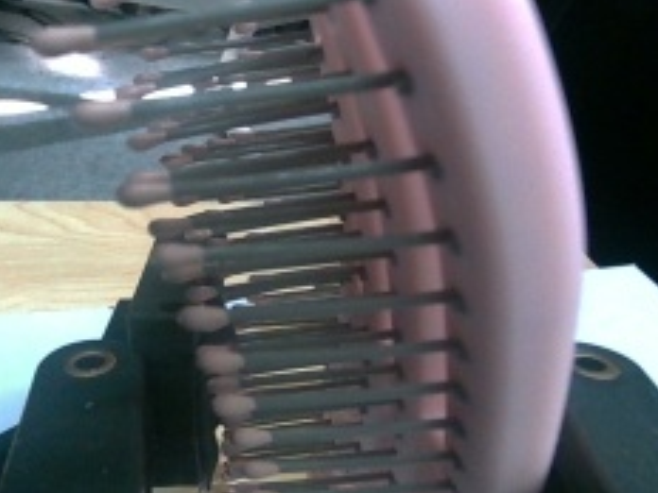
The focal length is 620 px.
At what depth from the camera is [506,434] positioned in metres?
0.064

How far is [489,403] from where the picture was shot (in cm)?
6.3

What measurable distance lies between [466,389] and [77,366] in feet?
0.145

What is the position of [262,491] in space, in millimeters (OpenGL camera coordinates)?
(-8, -31, -76)

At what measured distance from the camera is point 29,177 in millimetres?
1235

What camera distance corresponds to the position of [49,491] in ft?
0.168

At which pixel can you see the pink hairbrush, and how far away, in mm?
(441, 259), 59 mm

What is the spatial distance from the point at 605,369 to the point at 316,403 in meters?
0.035

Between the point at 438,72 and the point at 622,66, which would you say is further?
the point at 622,66

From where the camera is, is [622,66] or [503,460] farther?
[622,66]

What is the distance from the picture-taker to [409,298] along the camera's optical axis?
0.062 m

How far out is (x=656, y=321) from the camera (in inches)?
17.33

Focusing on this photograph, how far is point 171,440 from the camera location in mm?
81

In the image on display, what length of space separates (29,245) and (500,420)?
0.930 feet

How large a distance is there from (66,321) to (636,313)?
0.367 meters

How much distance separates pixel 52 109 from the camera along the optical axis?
1.442 meters

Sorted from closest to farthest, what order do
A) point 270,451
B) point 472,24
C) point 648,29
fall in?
point 472,24, point 270,451, point 648,29

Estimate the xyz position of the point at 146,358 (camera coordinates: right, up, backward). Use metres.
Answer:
(-0.024, -0.015, -0.078)
